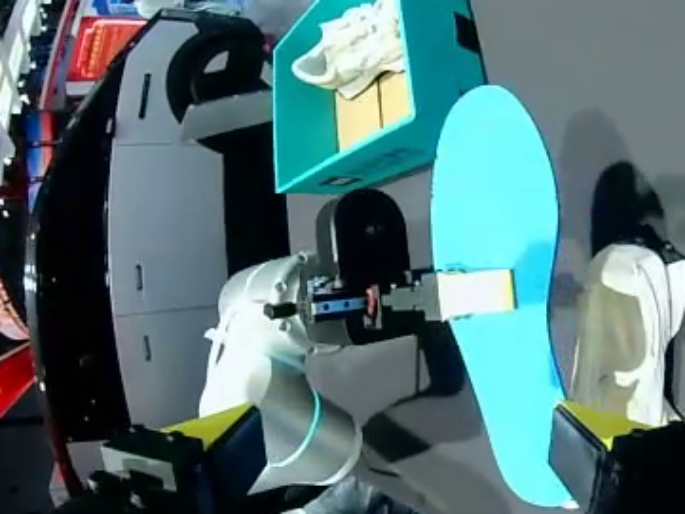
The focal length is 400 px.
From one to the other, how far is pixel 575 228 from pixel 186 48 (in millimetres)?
2943

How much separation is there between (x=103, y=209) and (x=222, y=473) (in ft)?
8.615

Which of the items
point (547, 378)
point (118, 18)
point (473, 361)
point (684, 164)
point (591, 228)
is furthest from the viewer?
point (118, 18)

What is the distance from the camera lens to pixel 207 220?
2564mm

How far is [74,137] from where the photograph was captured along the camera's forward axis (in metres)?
2.083

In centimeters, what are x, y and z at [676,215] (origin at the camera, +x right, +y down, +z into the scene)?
(31.1, -4.3, 28.2)

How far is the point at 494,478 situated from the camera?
1.608ft

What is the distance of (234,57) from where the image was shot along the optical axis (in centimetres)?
272.8

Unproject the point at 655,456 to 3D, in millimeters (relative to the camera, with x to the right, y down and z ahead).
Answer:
(57, 38, 52)

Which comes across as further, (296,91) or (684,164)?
(296,91)

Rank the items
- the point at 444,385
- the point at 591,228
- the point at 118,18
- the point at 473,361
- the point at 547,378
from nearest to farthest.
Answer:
the point at 547,378 < the point at 473,361 < the point at 591,228 < the point at 444,385 < the point at 118,18

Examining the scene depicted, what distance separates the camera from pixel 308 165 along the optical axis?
2.422ft

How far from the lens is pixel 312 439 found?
382 millimetres

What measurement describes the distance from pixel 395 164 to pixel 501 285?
40.1 centimetres

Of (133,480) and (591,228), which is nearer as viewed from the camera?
(133,480)

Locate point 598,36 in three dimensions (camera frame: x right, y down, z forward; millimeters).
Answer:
(269, -248, 327)

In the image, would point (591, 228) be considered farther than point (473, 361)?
Yes

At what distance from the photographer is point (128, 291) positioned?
2234 mm

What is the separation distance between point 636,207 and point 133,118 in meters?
2.747

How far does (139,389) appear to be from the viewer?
2.202 metres

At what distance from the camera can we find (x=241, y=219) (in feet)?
8.844

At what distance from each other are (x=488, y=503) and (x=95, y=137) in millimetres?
2728
